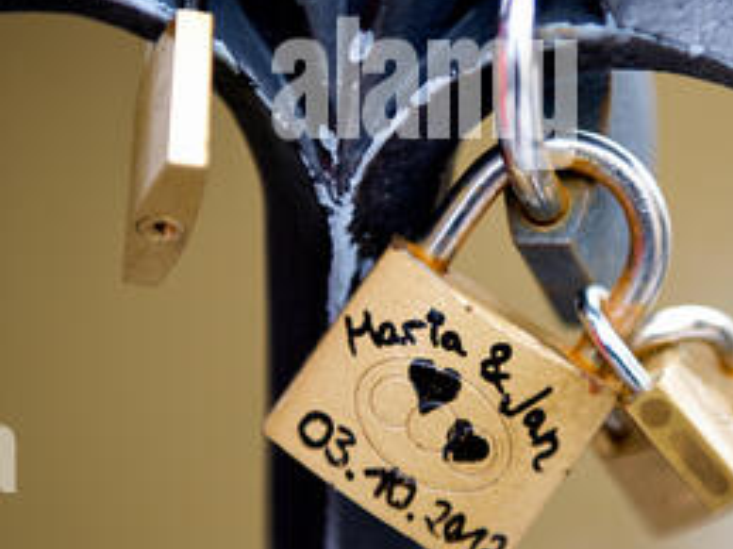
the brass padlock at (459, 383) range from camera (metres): 0.365
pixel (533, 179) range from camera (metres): 0.345
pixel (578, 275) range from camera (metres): 0.361
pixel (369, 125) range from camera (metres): 0.338
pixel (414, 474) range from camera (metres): 0.364
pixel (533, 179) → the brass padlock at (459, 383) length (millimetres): 37
